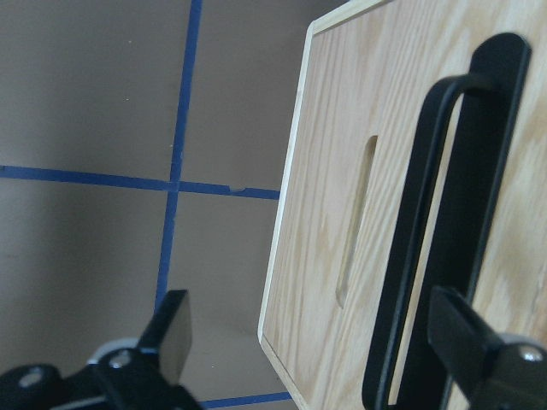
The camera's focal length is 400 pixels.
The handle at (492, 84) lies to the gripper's right.
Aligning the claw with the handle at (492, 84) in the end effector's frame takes 81 millimeters right and 86 millimeters up.
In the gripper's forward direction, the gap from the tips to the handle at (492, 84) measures 36 millimeters.
